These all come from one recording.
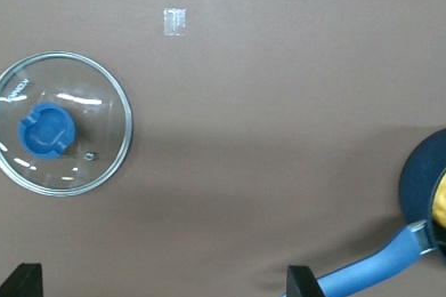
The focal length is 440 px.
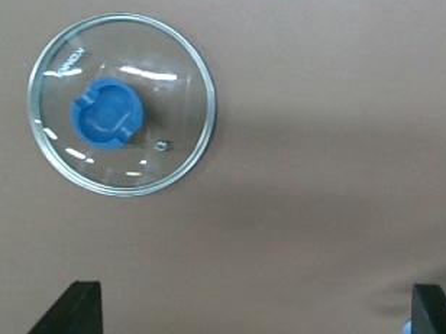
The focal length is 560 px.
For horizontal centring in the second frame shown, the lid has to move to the right.
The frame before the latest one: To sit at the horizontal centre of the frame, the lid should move right.
